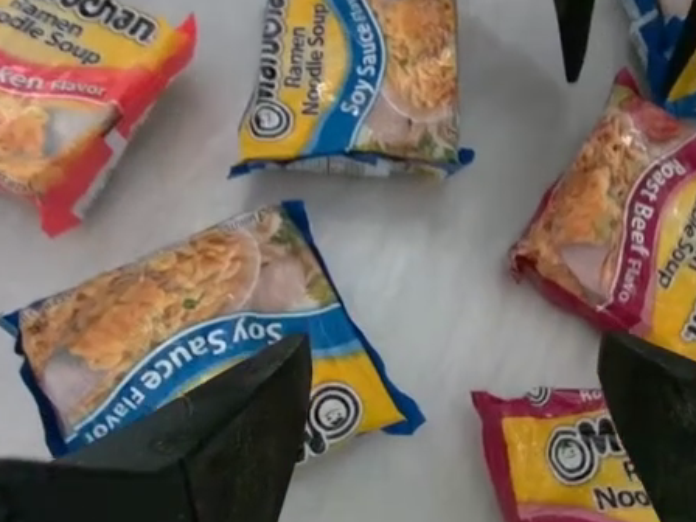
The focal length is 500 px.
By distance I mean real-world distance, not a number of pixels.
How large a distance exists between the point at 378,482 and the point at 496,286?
107 millimetres

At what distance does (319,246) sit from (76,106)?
0.124 m

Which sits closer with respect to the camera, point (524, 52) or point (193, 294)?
point (193, 294)

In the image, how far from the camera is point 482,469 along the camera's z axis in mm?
216

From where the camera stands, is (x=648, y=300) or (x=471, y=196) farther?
(x=471, y=196)

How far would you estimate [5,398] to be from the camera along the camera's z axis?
0.227 metres

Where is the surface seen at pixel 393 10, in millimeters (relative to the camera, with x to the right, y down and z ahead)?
(24, -130, 261)

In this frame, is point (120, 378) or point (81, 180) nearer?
point (120, 378)

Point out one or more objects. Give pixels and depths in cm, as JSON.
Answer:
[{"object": "blue Soy Sauce packet", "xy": [204, 336], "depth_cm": 20.4}]

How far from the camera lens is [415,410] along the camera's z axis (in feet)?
0.654

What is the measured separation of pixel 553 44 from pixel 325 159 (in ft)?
0.575

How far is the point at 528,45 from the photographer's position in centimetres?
29.8

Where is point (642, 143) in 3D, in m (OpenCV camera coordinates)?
(0.146, -0.059, 0.234)

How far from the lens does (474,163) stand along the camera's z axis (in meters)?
0.269

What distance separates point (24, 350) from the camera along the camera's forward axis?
20.6 cm

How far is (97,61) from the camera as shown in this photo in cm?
25.2

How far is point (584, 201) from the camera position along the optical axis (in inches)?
8.73

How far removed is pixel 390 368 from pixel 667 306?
129mm
